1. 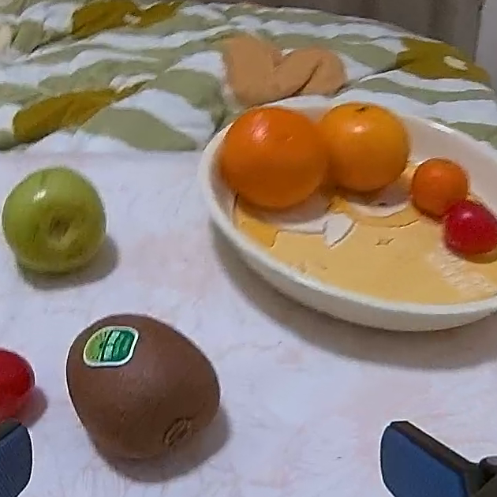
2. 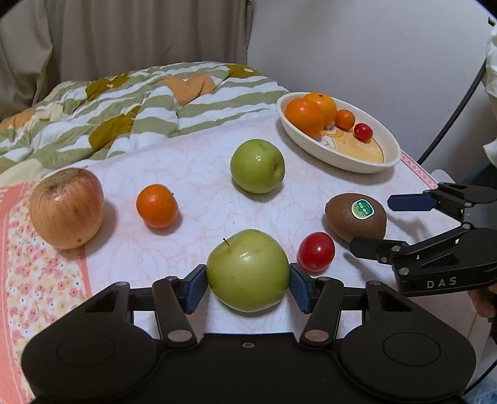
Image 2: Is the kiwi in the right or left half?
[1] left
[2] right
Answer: [2] right
